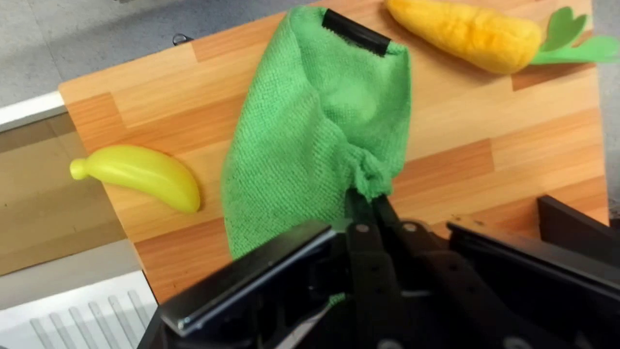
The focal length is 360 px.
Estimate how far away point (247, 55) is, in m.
0.269
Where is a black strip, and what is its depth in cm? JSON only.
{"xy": [355, 31], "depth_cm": 23.8}
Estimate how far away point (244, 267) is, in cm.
10.4
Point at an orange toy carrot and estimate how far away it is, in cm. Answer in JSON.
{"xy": [469, 34], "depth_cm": 23.4}
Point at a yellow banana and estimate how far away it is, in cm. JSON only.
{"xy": [140, 174], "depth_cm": 26.4}
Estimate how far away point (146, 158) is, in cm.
26.9
